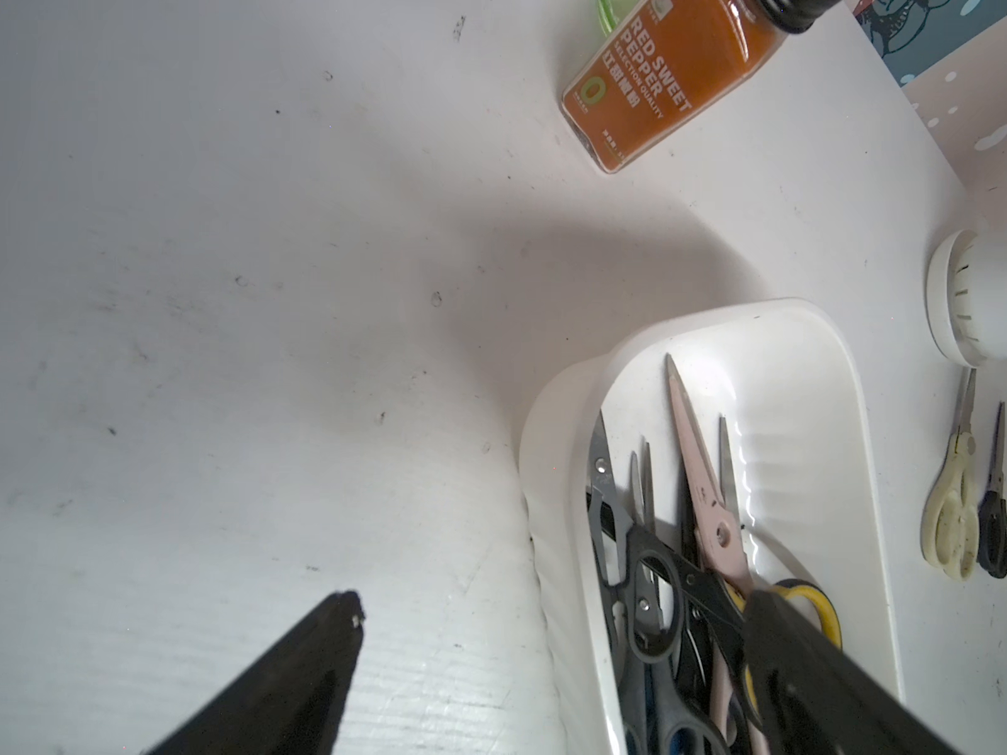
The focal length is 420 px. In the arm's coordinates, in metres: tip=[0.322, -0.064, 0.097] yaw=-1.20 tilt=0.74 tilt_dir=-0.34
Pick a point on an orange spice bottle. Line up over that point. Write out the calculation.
Orange spice bottle: pixel (685, 48)
Spot straight below the gripper: (445, 518)
Offset right in the picture ≈ 0.063 m
Offset up in the picture ≈ 0.158 m
Picture right, in the arm's axes = (cos(yaw), sin(yaw)) = (cos(-1.20), sin(-1.20)) = (0.362, -0.932)
Picture up, in the arm's axes = (-sin(yaw), cos(yaw)) = (0.932, 0.362)
Move = offset right · picture right + offset up · picture up = 0.063 · (0.362, -0.932) + 0.158 · (0.932, 0.362) = (0.170, -0.002) m
New position = tip + move = (0.322, -0.064) + (0.170, -0.002) = (0.492, -0.066) m
Distance to move = √(0.170² + (-0.002)²) = 0.170 m
Lined up already (within 0.02 m)? 0.170 ≥ 0.02, so no
